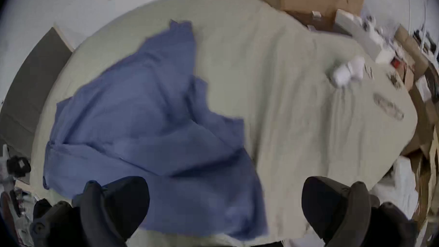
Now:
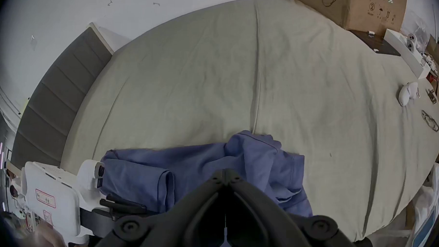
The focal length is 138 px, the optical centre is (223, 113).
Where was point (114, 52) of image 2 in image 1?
[74, 50]
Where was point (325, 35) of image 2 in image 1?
[246, 16]
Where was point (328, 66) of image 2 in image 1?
[227, 45]
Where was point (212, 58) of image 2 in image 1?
[129, 52]
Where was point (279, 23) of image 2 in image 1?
[203, 10]
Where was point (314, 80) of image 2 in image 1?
[200, 61]
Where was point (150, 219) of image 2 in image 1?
on the gripper
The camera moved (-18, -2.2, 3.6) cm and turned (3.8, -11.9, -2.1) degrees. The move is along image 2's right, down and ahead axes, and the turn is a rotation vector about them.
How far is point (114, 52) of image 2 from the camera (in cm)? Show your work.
Match in image 1: (74, 50)
Lens distortion: too large to triangulate
Estimated depth ≈ 89.0 cm
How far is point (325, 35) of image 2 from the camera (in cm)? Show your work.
Match in image 1: (246, 16)
Lens distortion: too large to triangulate
Estimated depth ≈ 32.9 cm
